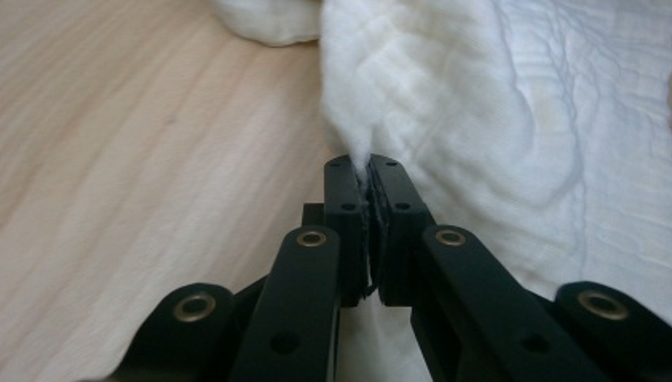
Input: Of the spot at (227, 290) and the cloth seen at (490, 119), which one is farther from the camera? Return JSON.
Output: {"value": "cloth seen at (490, 119)"}
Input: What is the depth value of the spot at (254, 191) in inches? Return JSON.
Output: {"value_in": 4.8}
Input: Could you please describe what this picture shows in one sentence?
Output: A black two-fingered gripper is pinching the edge of a crinkled white cloth on a light wooden surface.
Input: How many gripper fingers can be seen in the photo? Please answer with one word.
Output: Two
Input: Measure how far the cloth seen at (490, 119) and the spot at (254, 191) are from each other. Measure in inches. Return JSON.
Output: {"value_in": 3.3}
